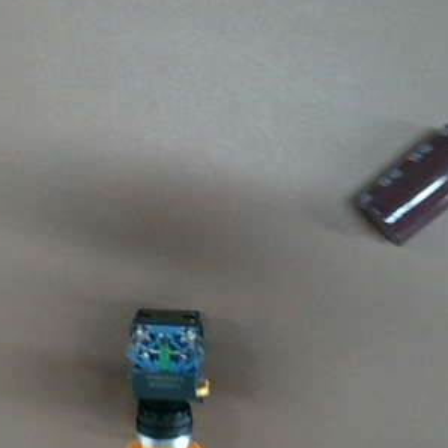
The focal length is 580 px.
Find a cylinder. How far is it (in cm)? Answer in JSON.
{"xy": [447, 166], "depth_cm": 24.9}
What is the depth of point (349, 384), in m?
0.304
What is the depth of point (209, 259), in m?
0.294
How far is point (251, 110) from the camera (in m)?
0.274
